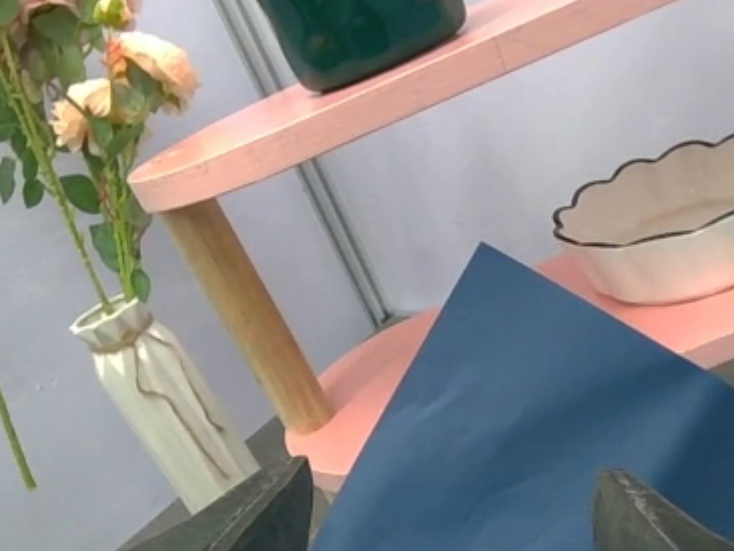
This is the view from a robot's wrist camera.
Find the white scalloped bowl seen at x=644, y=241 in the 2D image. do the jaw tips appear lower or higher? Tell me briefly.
The jaw tips are lower in the 2D image.
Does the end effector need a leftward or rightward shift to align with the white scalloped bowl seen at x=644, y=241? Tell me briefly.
My answer: right.
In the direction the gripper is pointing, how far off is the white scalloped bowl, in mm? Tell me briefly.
224 mm forward.
